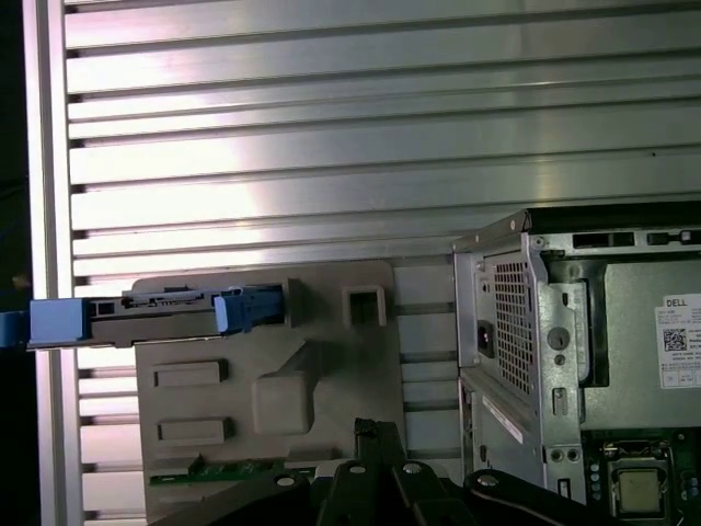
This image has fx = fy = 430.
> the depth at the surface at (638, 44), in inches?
14.1in
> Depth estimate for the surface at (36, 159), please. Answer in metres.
0.374m
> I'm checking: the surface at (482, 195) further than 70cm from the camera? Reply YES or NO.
NO
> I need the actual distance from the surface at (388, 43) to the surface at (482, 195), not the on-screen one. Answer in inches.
6.0in
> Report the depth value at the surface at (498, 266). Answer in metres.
0.282m
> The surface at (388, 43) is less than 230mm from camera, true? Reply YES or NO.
NO
